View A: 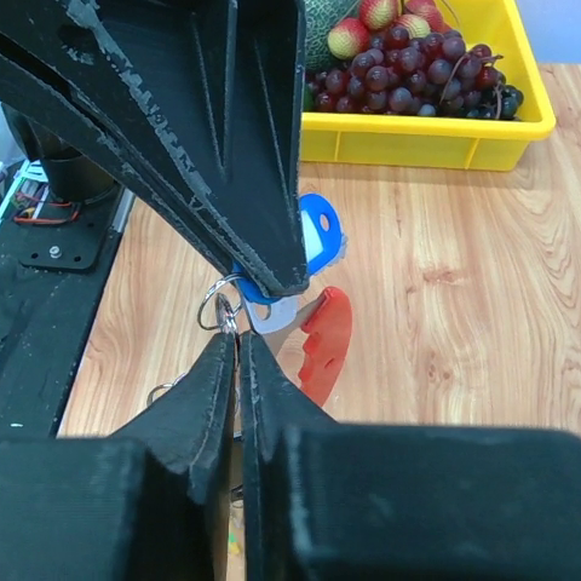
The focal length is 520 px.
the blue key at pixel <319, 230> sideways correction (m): 0.031 right
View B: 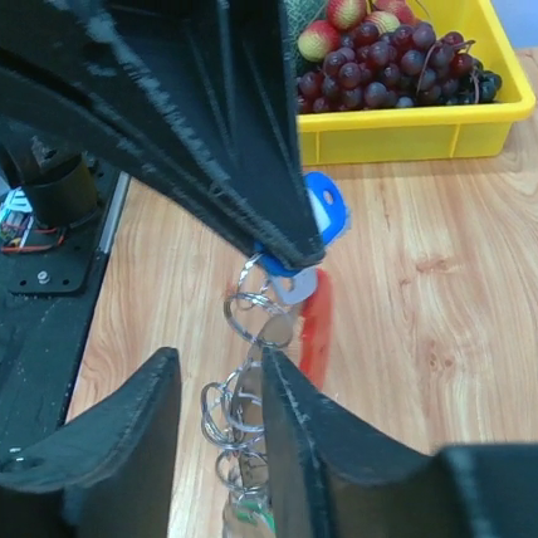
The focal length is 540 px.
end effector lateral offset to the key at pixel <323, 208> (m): 0.037 right
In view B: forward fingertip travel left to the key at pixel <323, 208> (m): 0.053
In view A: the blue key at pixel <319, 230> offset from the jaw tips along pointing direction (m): 0.034
